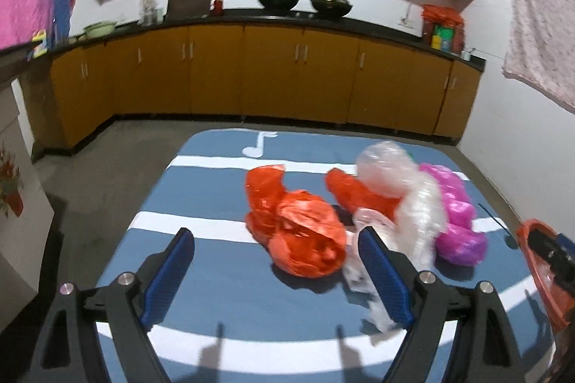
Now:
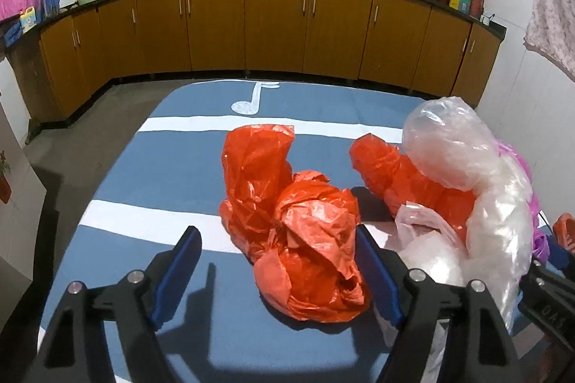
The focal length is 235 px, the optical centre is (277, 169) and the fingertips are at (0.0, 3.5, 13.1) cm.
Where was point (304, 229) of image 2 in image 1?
[294, 216]
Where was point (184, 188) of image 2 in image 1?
[215, 205]
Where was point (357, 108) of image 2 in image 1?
[336, 152]
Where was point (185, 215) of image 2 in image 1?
[216, 221]
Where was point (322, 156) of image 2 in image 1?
[307, 183]
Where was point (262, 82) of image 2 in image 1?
[263, 131]
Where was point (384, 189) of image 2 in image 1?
[346, 201]
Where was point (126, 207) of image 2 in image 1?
[172, 216]
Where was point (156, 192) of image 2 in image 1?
[194, 207]
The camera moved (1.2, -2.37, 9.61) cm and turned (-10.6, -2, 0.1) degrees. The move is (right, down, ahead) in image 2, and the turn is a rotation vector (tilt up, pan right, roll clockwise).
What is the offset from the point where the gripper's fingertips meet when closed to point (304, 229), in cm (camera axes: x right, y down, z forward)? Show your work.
Match in image 1: (294, 216)
Lens distortion: small
With the camera's turn undone = (294, 216) rotated by (10.6, 2, -0.1) degrees = (302, 172)
Disparity in y = 172 - 229 = -57 px
Pixels from centre = 172 - 169 = 3 px
Depth = (focal length * move down - pixels from centre * move ahead) / disparity = (235 * (-2.37) - 3 * 9.61) / (-57) = (-556.95 - 28.83) / (-57) = -585.78 / (-57) = 10.3 cm
Right of the camera = (x - centre x) * depth / focal length = (304 - 277) * 10.3 / 235 = 1.2 cm
Down from the camera = (y - centre y) * depth / focal length = (229 - 169) * 10.3 / 235 = 2.6 cm
Offset = (right, down, depth) - fingertips = (1.2, 2.6, 10.3) - (0.0, 3.5, 13.1) = (1.2, -0.9, -2.8) cm
Between the fingers? maybe
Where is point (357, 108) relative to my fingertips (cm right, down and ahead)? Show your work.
Match in image 1: (336, 152)
Lens distortion: too large to triangulate
Estimated depth ≈ 29.1 cm
Right of the camera ≈ 10.5 cm
Down from the camera ≈ -8.0 cm
Offset = (right, down, depth) - fingertips = (10.5, -8.0, 29.1) - (0.0, 3.5, 13.1) = (10.5, -11.5, 16.0) cm
Between the fingers? no
